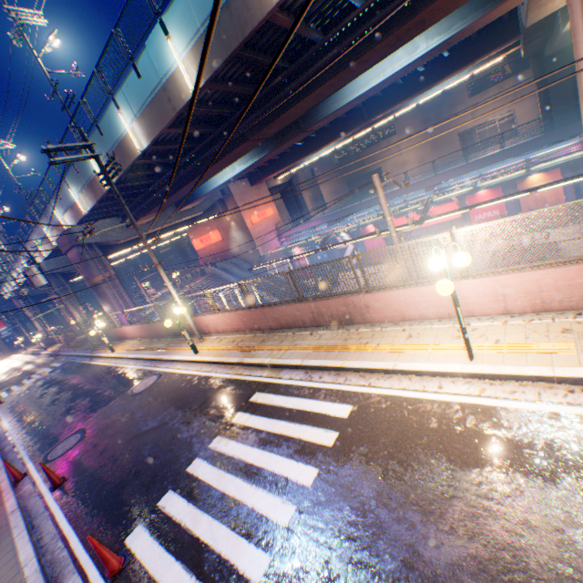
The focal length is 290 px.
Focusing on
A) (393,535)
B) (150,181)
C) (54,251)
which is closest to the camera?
(393,535)

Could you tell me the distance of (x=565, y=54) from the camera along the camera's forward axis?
974 inches

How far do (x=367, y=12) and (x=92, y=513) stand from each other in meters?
16.6

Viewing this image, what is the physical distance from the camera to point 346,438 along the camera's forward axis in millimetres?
5637

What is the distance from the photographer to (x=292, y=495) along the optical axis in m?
5.02

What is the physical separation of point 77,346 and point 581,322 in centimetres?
3582

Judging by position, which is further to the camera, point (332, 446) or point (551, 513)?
point (332, 446)

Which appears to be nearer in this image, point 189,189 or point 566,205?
point 566,205

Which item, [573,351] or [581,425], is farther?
[573,351]

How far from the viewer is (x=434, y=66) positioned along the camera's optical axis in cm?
2227

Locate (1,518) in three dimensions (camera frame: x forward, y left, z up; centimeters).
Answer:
(757, 753, -590)

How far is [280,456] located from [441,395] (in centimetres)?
341

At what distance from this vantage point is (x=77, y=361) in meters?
23.4

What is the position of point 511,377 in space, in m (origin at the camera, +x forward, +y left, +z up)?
(5.21, -3.93, -1.54)

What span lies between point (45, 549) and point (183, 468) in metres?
3.13

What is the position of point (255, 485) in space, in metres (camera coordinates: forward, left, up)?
(5.53, 0.68, -3.67)

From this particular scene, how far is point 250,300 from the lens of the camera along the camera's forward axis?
37.8ft

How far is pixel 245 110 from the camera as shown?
112 inches

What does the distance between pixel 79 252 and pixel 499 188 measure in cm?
3463

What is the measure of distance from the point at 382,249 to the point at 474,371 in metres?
3.44

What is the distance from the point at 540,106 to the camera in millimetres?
27203

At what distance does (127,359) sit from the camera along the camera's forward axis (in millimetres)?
17469

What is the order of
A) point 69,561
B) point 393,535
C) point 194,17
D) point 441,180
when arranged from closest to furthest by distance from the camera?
point 393,535, point 69,561, point 194,17, point 441,180
